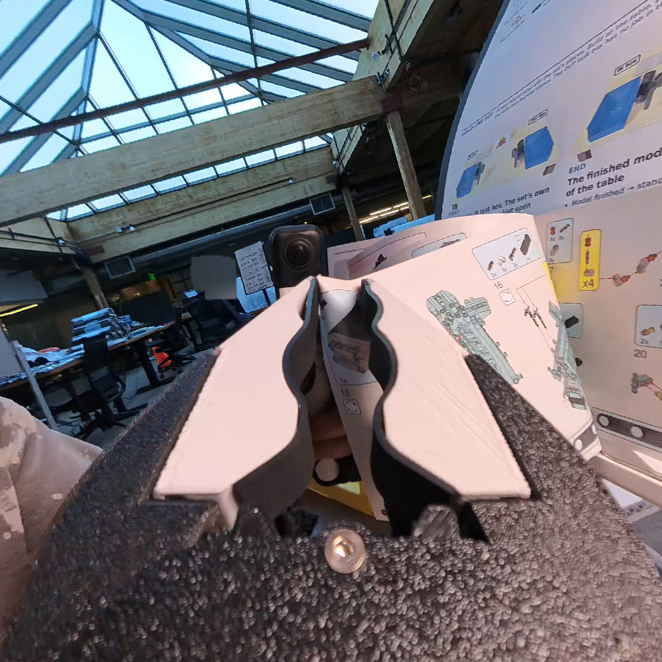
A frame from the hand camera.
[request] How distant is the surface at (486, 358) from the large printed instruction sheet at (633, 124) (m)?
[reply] 0.152 meters
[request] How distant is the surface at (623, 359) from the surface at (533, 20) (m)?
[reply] 0.290 meters
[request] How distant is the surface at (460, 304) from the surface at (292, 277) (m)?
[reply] 0.179 meters
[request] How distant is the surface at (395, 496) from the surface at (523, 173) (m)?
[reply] 0.260 meters
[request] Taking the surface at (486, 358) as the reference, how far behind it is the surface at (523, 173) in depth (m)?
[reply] 0.101 meters
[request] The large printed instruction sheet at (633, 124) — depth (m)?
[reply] 0.176 meters
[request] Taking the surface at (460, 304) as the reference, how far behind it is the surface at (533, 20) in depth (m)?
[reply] 0.128 meters
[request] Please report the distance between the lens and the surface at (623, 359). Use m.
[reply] 0.170 meters
